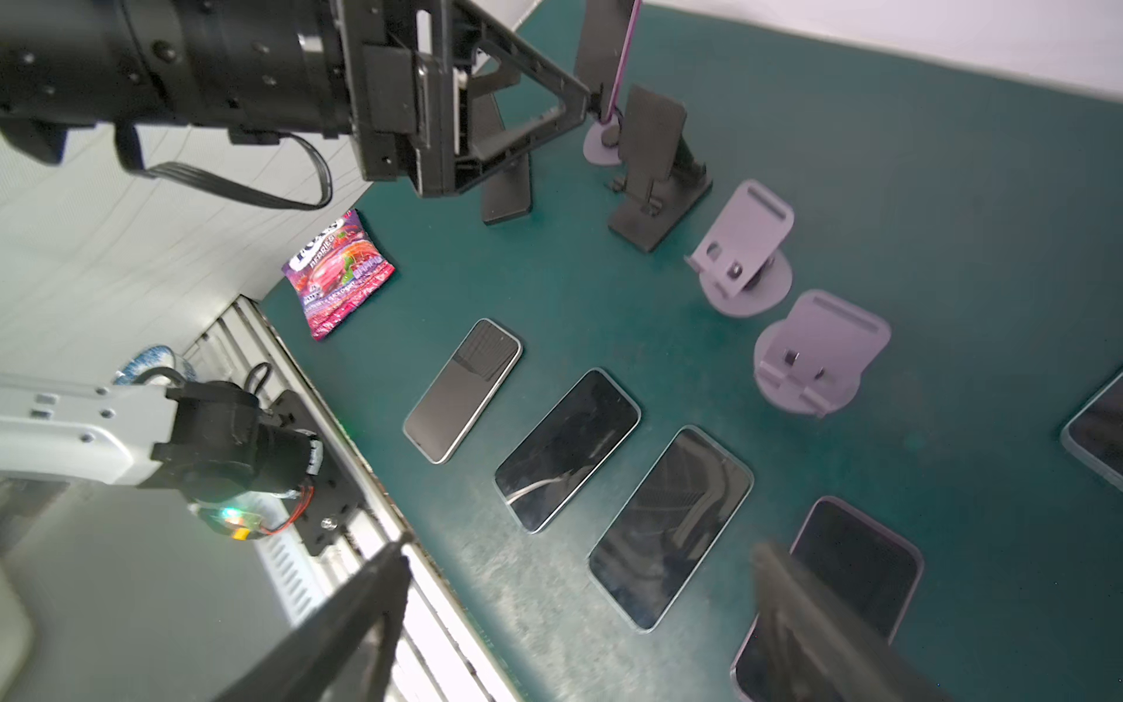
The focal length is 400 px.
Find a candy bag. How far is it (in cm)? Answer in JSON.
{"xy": [337, 269], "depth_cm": 53.1}
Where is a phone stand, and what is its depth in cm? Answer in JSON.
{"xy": [813, 354], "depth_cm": 28.9}
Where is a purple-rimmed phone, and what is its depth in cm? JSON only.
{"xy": [863, 559], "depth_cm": 28.3}
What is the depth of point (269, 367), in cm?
52.8
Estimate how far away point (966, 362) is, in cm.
31.9
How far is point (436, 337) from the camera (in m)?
0.48
